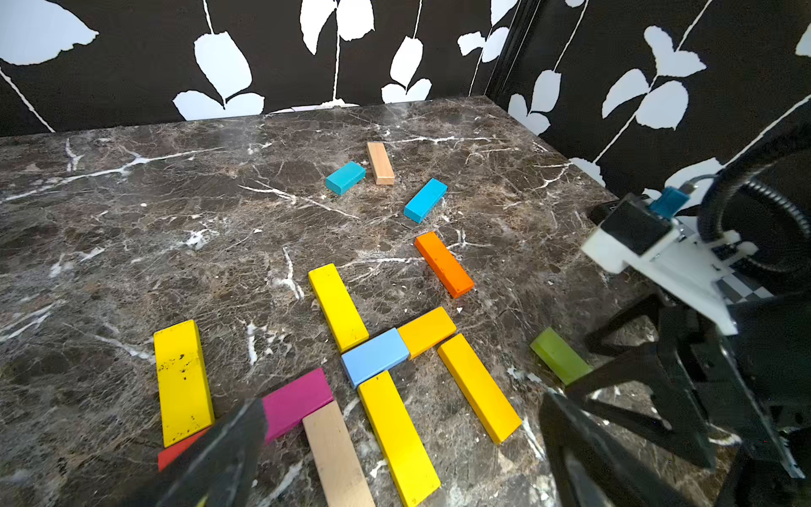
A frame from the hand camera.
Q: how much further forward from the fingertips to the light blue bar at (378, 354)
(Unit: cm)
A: 13.6 centimeters.
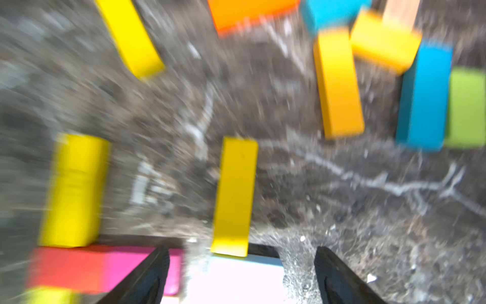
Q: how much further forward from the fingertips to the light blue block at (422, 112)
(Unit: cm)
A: 9.1 centimeters.
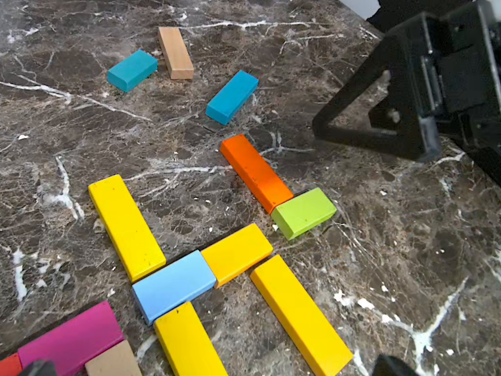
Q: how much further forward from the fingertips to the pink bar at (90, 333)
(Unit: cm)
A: 9.2 centimeters.
